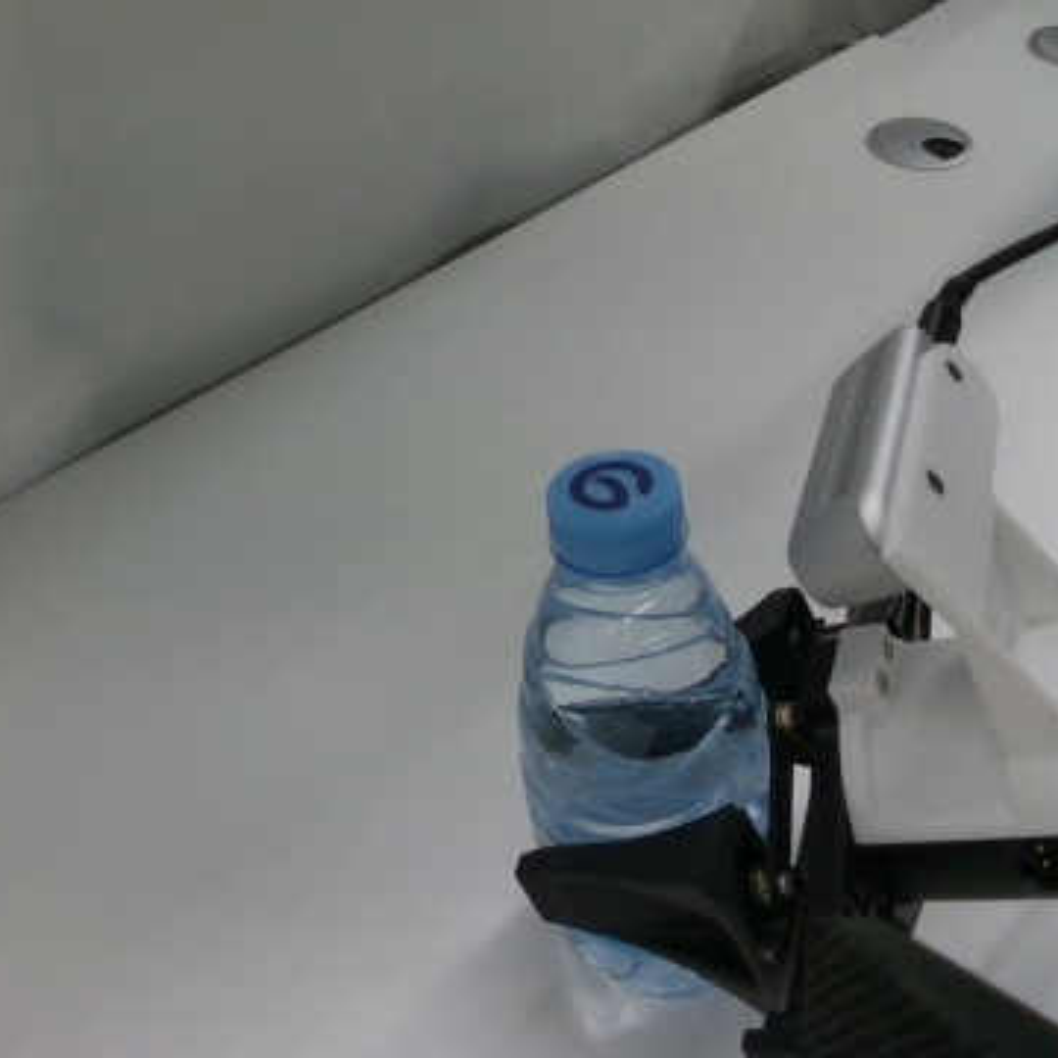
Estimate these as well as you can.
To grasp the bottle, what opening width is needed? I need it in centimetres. 5.1
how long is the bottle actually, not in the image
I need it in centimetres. 9.3
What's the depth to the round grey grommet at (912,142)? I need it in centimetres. 71.0
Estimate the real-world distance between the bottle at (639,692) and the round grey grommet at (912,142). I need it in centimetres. 52.5
